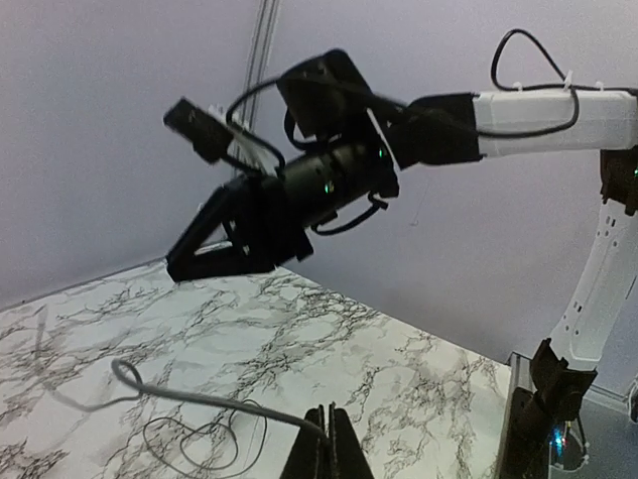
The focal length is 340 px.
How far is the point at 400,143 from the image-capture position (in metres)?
0.245

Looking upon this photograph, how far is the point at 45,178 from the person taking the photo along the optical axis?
437 millimetres

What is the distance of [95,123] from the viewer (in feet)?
1.591

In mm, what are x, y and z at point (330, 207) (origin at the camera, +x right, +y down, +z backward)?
(9, -25, -263)

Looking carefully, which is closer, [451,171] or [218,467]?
[218,467]

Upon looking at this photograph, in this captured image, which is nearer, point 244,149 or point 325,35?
point 244,149

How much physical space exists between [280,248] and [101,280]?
0.492 metres

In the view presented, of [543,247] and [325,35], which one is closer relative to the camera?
[543,247]

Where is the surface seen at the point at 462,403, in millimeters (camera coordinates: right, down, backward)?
(208, 238, -426)

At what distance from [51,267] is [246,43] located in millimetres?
637

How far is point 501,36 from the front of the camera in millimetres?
466

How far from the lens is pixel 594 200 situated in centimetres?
44.5

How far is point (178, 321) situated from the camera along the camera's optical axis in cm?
50.1

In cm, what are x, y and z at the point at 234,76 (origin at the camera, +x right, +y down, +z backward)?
(-19.7, -37.9, -71.3)

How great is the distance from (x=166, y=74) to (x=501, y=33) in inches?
24.71

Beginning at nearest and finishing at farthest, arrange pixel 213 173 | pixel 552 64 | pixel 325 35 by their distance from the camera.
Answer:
pixel 552 64 → pixel 325 35 → pixel 213 173

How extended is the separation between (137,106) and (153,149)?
0.097 metres

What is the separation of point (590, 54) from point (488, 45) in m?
0.187

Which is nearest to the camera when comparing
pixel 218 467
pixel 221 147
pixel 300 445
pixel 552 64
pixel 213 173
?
pixel 300 445

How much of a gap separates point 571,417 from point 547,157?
408 millimetres

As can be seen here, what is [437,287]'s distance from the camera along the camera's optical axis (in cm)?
63.3

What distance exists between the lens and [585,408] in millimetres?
411

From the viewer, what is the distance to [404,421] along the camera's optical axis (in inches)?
15.29
